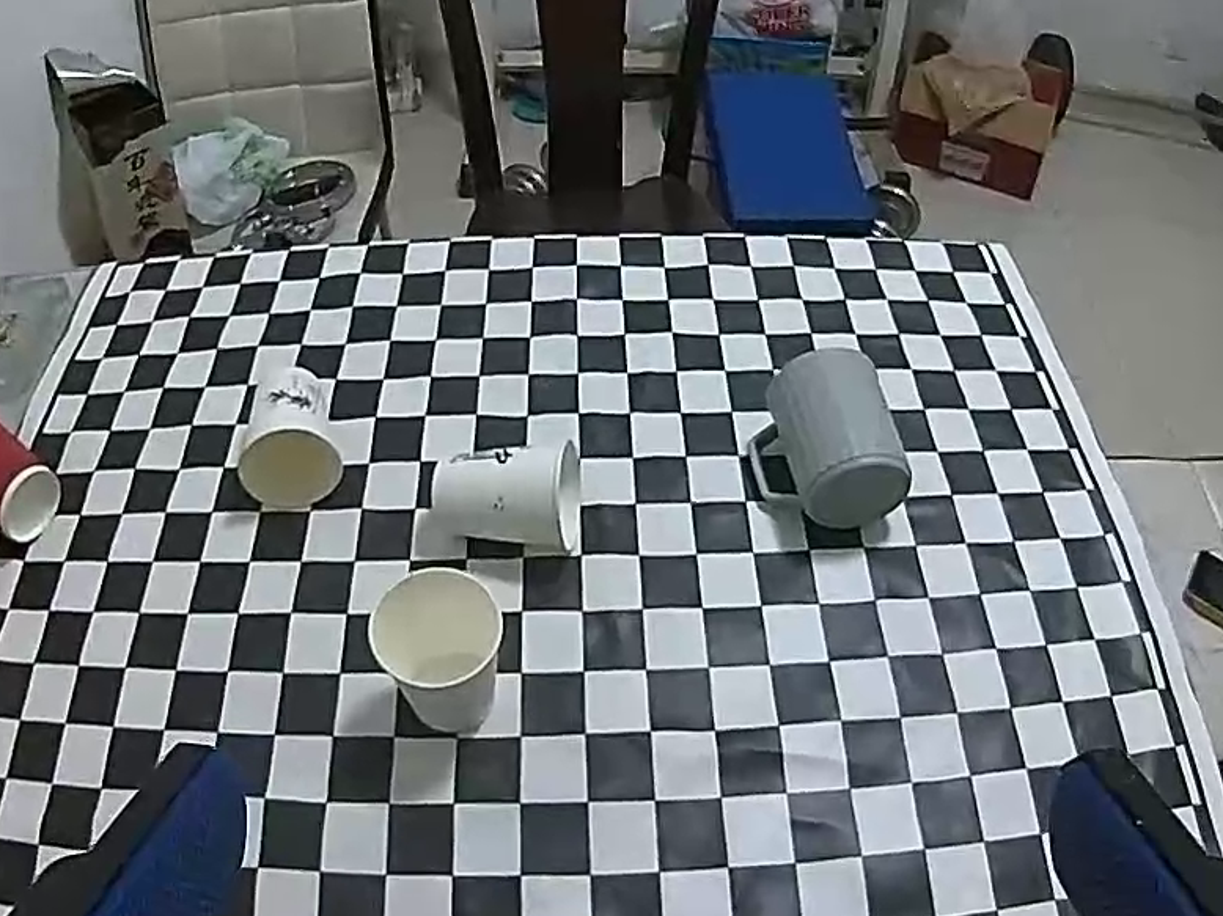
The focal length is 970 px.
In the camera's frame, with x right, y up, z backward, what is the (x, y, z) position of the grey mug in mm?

[120, 28, -625]

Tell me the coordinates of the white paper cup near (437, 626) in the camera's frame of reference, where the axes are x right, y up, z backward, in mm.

[-112, -80, -511]

